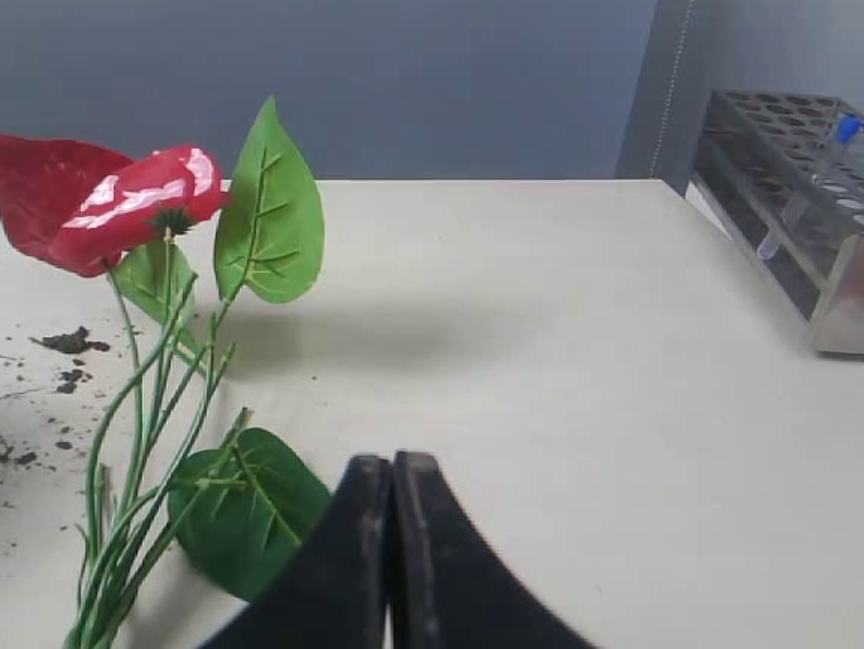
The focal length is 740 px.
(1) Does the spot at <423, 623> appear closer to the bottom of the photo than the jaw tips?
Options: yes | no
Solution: yes
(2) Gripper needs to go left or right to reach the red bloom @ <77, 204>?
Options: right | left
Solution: left
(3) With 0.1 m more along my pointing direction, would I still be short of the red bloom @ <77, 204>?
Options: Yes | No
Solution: Yes
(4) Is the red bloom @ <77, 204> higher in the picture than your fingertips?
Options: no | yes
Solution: yes
